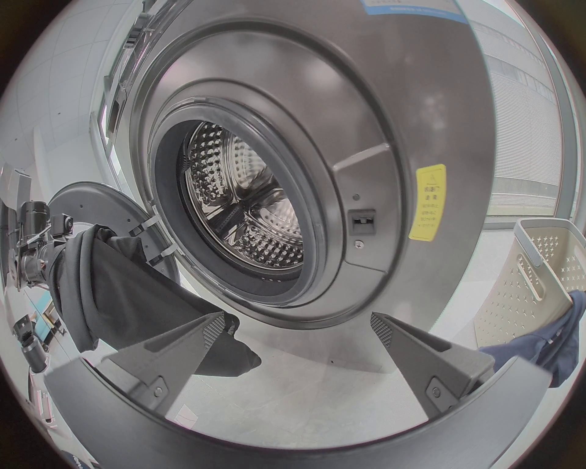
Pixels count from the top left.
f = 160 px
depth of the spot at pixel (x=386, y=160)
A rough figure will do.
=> It's 0.09 meters away.
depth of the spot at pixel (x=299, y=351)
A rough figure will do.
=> It's 0.38 meters away.
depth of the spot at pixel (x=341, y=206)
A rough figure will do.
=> It's 0.12 meters away.
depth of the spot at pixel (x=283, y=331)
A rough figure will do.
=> It's 0.32 meters away.
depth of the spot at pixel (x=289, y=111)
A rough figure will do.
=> It's 0.10 meters away.
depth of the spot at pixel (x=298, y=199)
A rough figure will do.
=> It's 0.13 meters away.
